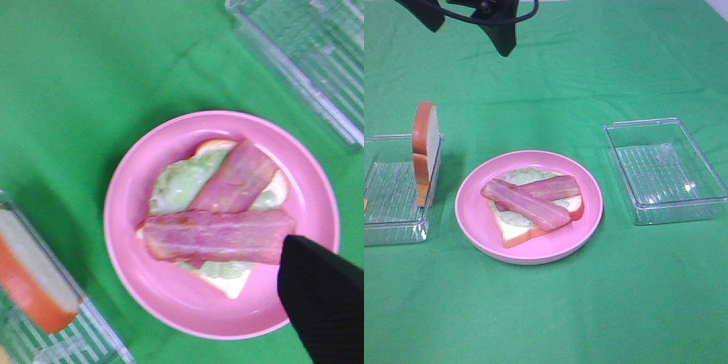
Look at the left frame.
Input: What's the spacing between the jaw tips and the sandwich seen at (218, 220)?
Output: 232 millimetres.
